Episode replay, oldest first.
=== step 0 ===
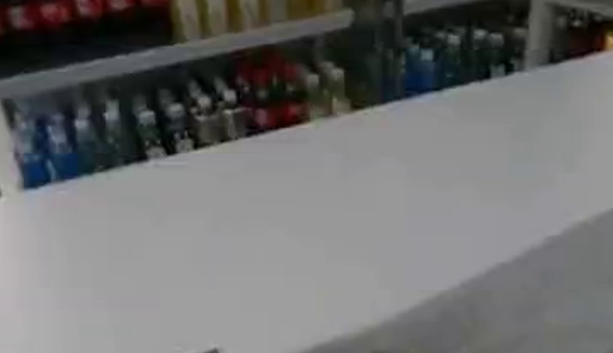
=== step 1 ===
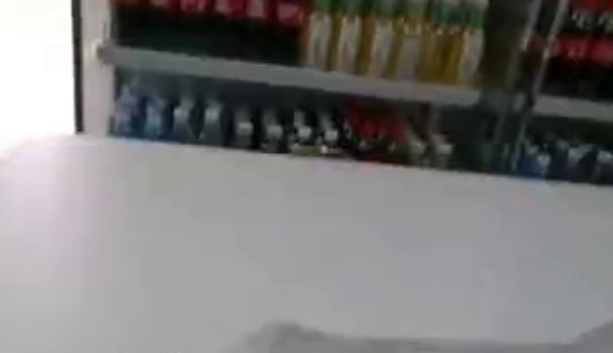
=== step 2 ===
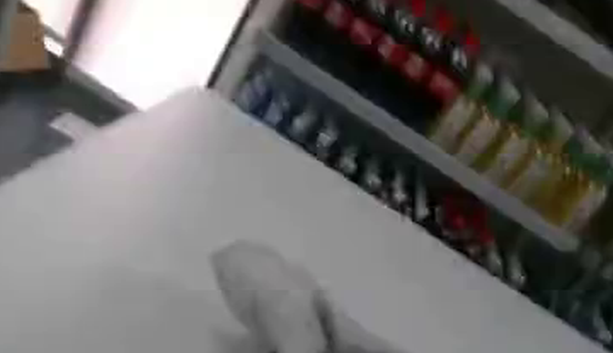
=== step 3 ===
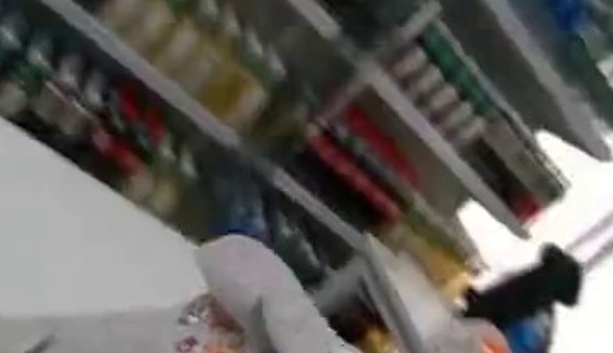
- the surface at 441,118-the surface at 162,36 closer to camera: the surface at 162,36
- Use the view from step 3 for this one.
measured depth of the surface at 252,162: 135.4 cm
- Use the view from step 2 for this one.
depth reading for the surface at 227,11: 192.5 cm
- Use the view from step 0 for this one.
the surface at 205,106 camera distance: 137.9 cm
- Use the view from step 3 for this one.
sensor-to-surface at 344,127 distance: 152.5 cm
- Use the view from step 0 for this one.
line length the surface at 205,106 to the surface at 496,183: 97.2 cm
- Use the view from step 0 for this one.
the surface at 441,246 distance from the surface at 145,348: 23.5 cm
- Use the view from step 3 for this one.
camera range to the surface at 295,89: 138.1 cm
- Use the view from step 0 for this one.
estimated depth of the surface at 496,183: 52.0 cm
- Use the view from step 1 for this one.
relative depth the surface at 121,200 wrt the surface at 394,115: -108.6 cm
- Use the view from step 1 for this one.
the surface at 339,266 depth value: 40.2 cm
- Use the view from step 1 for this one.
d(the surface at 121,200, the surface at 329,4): 96.2 cm
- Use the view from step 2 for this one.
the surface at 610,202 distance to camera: 133.0 cm
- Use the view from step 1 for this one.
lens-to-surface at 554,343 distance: 35.7 cm
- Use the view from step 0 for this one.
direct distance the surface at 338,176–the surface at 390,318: 20.5 cm
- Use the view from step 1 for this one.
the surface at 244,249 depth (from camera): 40.4 cm
